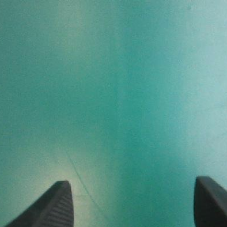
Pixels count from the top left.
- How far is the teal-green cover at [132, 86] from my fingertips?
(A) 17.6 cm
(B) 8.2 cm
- A
